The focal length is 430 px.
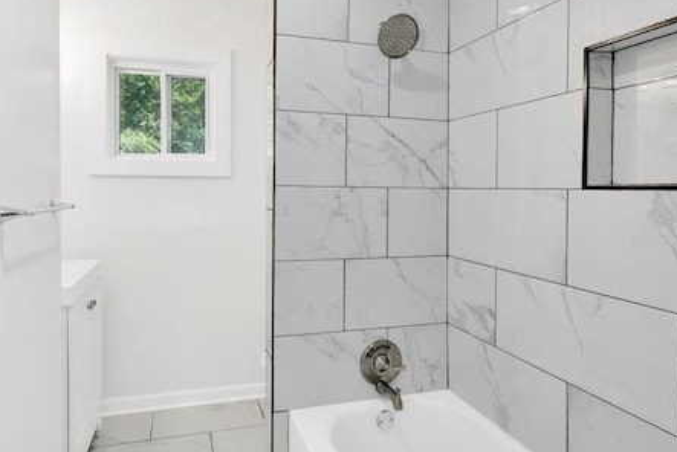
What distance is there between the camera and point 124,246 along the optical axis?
2.45 meters

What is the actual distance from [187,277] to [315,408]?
1.19 m

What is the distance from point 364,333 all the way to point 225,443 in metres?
1.03

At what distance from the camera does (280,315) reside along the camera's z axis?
1.84 metres

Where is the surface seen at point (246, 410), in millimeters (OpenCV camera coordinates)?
(-581, 1126, 2664)

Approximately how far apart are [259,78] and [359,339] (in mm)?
1712

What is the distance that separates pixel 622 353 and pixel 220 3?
2625mm

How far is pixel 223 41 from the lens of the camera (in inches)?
100

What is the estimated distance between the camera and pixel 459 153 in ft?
6.55

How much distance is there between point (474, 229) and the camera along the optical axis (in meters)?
1.93

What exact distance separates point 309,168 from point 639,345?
1.23 metres

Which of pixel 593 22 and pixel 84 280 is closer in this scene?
pixel 593 22

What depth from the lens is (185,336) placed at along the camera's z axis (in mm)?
2630

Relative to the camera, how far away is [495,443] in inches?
70.4

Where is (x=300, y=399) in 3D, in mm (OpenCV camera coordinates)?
(-178, 741, 1889)

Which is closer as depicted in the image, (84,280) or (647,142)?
(647,142)

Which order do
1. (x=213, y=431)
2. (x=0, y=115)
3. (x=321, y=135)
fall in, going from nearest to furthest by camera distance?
1. (x=0, y=115)
2. (x=321, y=135)
3. (x=213, y=431)

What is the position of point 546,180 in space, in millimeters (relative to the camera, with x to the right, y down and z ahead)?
(715, -164, 1577)

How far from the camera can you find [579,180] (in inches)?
57.4

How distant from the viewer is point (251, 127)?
265 centimetres

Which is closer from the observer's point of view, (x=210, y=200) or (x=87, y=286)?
(x=87, y=286)

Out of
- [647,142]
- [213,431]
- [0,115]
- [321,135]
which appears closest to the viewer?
[0,115]

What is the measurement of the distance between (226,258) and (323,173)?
1.14 meters
